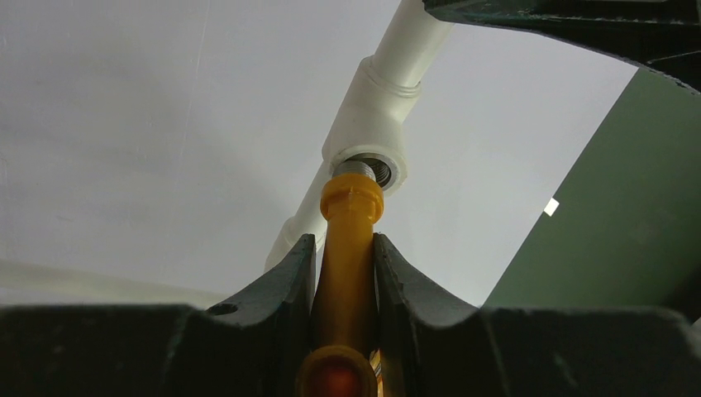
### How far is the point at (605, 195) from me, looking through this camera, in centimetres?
The point at (605, 195) sits about 140.0 centimetres away.

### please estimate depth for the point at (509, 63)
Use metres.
Maybe 0.579 metres.

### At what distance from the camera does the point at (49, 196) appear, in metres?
Approximately 0.539 metres.

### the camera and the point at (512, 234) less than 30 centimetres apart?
No

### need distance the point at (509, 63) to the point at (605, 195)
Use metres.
Approximately 1.132 metres.

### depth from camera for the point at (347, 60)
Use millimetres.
Looks like 527 millimetres.

